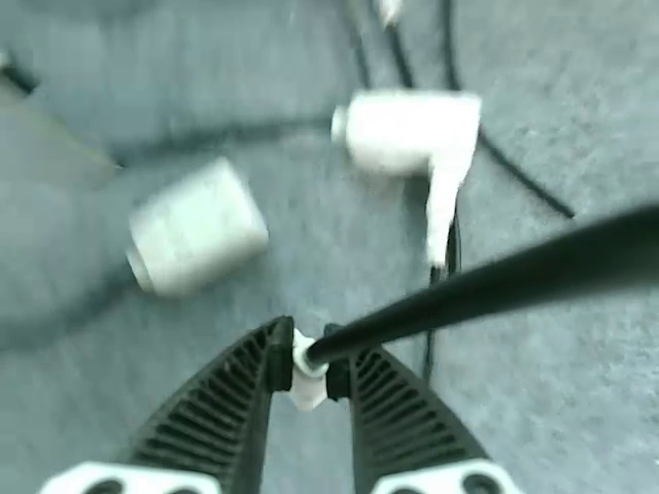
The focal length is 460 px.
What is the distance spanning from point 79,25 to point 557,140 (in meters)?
0.232

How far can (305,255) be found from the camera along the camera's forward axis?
0.199 m

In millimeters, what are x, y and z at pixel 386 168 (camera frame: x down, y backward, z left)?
(-31, -181, -17)

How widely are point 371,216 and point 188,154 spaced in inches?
3.48

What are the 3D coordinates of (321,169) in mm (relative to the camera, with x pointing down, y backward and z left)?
(-35, -205, 9)

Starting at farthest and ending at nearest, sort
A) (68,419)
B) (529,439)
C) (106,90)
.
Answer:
1. (106,90)
2. (68,419)
3. (529,439)

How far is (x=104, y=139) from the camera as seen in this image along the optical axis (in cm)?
21.8

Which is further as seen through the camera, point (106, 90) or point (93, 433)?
point (106, 90)

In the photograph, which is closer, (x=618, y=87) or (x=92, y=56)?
(x=618, y=87)

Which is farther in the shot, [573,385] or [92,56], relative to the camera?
[92,56]

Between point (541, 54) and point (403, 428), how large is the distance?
18.4 cm

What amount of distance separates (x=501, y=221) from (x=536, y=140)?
39mm

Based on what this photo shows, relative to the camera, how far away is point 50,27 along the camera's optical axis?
0.230 meters

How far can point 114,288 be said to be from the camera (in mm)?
205

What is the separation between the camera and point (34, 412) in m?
0.199

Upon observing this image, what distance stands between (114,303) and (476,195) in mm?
163

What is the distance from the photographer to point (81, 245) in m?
0.210

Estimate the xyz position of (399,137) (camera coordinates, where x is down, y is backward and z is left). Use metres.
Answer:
(-0.041, -0.173, -0.021)

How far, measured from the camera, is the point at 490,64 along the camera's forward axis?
0.207 metres

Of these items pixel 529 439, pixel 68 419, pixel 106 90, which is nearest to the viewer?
pixel 529 439

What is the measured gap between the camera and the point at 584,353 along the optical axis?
7.09 inches

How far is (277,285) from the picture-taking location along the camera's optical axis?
0.198m

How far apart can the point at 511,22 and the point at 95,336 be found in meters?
0.230
